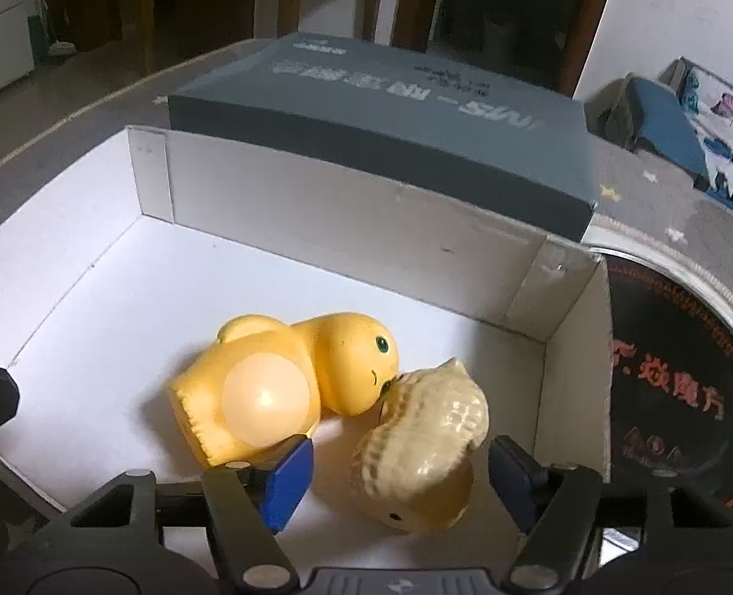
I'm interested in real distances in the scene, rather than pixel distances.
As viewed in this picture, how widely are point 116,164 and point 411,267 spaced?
7.17 inches

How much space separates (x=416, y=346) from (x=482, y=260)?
0.054 m

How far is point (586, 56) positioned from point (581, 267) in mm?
1871

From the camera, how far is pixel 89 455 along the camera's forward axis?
164 mm

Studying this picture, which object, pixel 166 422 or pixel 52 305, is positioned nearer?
pixel 166 422

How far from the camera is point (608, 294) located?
0.170 m

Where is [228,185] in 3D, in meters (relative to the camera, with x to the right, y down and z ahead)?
(-0.076, -0.061, 0.236)

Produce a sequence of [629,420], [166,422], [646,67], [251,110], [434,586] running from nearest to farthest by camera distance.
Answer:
1. [434,586]
2. [166,422]
3. [629,420]
4. [251,110]
5. [646,67]

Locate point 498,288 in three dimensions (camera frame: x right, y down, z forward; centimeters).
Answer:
(6.6, -0.5, 22.3)

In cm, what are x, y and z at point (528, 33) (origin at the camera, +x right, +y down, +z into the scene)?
(108.7, -187.5, 265.8)

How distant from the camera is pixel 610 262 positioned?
0.303 meters

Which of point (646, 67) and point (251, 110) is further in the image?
point (646, 67)

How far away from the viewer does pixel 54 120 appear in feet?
5.856

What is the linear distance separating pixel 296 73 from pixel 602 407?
0.292 meters

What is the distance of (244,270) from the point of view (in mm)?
248

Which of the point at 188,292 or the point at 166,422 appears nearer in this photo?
the point at 166,422

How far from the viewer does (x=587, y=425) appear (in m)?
0.145

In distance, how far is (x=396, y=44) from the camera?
192.0 centimetres

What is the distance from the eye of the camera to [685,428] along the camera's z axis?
0.687ft

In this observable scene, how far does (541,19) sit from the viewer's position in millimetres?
2554

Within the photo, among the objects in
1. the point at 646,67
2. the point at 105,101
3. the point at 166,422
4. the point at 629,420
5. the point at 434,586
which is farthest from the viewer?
the point at 646,67

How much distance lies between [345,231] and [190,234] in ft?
0.338

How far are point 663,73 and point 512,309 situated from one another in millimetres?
1907
